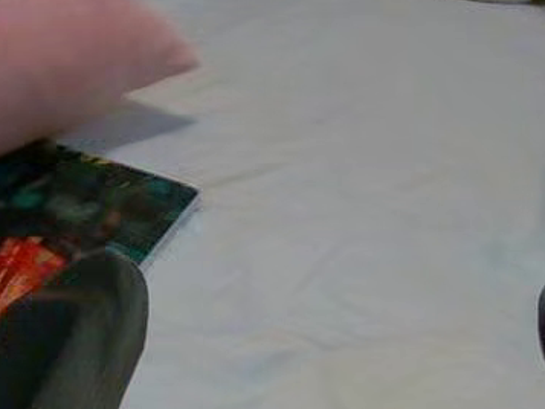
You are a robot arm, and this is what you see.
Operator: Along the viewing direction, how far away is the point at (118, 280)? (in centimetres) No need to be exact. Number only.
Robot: 9
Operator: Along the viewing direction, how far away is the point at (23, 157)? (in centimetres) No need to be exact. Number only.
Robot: 40
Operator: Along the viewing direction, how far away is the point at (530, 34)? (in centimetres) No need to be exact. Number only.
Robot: 84
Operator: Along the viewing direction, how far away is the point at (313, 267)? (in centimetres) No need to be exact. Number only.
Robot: 37
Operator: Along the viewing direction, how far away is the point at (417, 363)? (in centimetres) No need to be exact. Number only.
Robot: 32
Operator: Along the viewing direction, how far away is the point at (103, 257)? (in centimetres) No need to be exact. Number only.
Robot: 10
